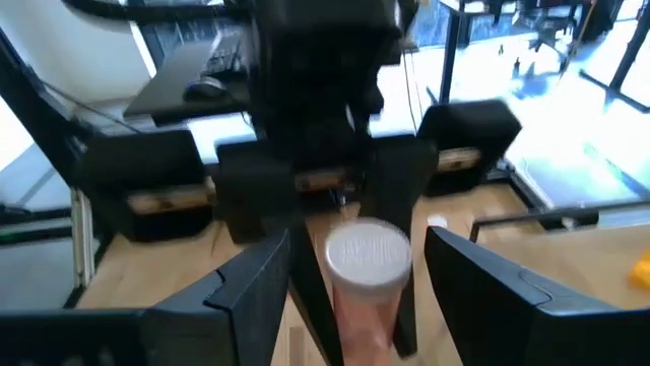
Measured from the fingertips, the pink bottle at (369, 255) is 1.0 cm away.
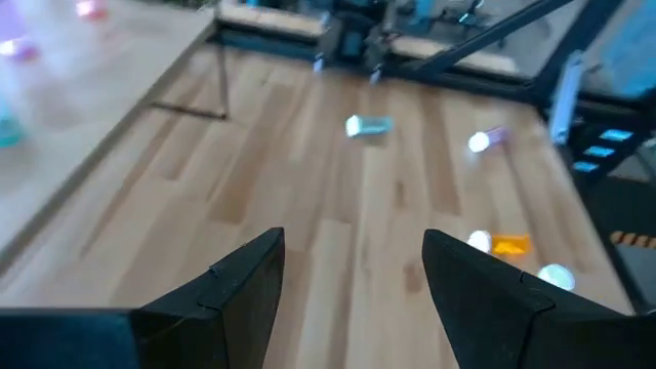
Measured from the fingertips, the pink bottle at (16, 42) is 35.0 cm away.
